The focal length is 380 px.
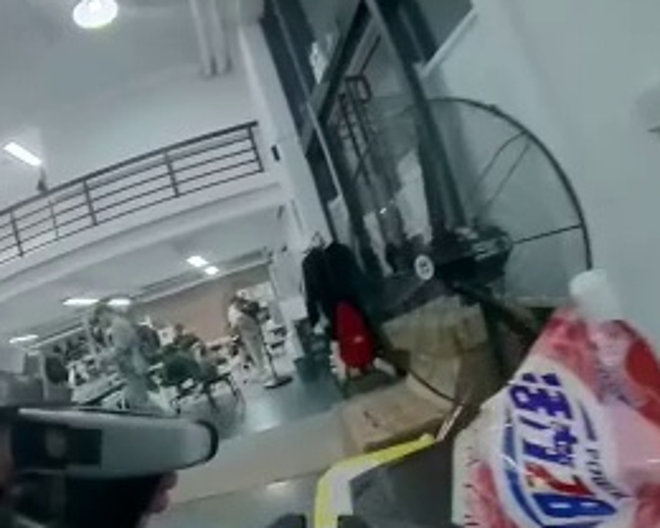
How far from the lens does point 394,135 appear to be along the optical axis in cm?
245.4

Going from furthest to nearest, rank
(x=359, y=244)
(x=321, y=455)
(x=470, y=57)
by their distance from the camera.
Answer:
(x=359, y=244) > (x=321, y=455) > (x=470, y=57)

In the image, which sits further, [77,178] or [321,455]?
[77,178]

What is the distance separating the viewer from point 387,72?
228.7 cm

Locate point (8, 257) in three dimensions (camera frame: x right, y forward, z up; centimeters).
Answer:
(-460.3, 459.0, 26.4)

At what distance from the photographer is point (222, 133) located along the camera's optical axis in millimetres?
5117

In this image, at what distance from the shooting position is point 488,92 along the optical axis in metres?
1.531

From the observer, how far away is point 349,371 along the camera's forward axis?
339.6cm

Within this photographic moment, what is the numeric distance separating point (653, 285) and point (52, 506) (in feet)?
3.354

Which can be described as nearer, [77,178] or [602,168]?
[602,168]

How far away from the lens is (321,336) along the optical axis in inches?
149.50

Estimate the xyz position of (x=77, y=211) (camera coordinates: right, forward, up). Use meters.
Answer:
(-3.494, 4.822, 0.831)

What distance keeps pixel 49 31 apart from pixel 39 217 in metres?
2.474

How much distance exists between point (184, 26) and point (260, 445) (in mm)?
4967

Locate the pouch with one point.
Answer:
(590, 458)

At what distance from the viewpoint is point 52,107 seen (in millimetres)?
4378

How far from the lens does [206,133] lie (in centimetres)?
518.6

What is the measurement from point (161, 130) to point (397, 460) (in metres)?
5.570
